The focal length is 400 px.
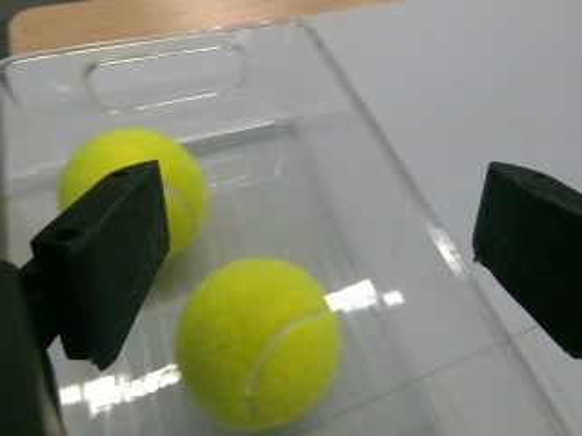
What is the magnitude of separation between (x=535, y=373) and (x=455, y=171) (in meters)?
0.130

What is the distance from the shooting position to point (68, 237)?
71mm

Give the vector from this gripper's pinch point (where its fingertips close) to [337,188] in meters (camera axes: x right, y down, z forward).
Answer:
(0.023, -0.014, 0.142)

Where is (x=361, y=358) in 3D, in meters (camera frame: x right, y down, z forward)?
(0.035, 0.070, 0.196)

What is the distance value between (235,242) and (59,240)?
0.508 feet

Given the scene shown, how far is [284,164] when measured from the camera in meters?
0.256

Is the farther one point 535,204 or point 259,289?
point 259,289

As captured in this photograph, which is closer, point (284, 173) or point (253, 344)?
point (253, 344)

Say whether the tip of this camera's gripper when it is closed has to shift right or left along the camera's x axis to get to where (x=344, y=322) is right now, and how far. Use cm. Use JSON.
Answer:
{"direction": "right", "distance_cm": 2.2}

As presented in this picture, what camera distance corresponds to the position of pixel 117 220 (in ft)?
0.258

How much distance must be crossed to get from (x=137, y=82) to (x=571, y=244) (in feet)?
0.949

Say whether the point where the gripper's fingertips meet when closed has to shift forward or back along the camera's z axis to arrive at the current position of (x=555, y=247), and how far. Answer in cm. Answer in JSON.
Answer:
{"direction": "back", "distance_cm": 3.1}

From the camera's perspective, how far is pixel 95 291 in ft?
0.235

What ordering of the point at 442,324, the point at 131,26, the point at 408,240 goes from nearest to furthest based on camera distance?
the point at 442,324
the point at 408,240
the point at 131,26

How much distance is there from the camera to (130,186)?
0.086 m

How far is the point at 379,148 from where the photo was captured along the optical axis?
271 mm

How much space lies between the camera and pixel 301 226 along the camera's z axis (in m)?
0.233

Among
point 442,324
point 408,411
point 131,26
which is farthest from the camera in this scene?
point 131,26

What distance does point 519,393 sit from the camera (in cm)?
19.5

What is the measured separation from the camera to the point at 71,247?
0.067 metres

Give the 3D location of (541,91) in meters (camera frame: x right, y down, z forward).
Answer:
(0.205, -0.104, 0.318)

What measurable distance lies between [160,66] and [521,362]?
11.95 inches

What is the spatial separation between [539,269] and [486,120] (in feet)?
0.815

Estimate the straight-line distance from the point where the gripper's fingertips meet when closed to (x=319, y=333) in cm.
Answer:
6.0

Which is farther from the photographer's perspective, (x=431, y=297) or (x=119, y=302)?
(x=431, y=297)

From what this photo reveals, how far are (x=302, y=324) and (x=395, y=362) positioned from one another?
8.1 centimetres

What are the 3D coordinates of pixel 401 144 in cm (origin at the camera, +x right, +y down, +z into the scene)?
(7.7, -5.1, 27.4)
